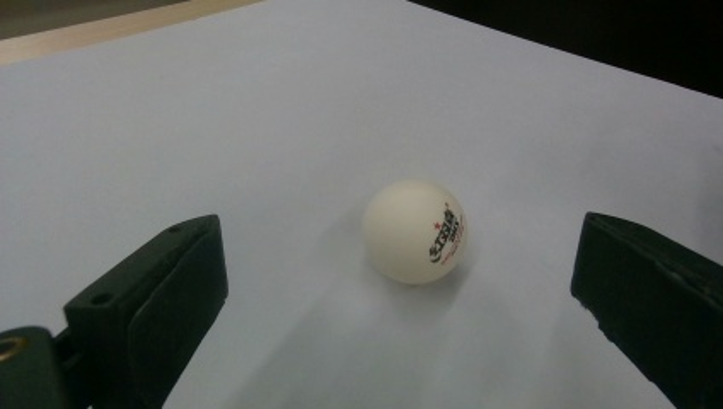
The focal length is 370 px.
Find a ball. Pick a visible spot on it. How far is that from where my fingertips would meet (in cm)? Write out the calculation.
Where the fingertips would meet: pixel (393, 229), depth ≈ 11.4 cm
Ball: pixel (415, 230), depth ≈ 12.5 cm
Forward = object depth − fingertip depth = 12.5 − 11.4 = 1.1 cm
Right of the fingertips ≈ 0.8 cm
Down from the fingertips ≈ 0.1 cm
Distance = √(forward² + right² + down²) = √(1.1² + 0.8² + 0.1²) = 1.4 cm
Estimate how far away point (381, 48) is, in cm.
30.6
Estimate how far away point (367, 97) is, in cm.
25.0
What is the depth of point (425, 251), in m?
0.124
